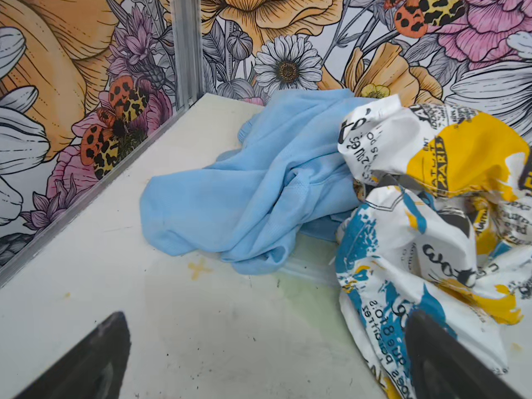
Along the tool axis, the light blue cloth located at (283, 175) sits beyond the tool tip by 18.0 cm.
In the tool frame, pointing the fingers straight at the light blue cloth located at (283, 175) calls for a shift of 1.5 cm to the right and 3.9 cm down.
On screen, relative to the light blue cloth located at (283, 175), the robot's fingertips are lower.
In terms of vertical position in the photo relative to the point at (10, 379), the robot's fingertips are further up.
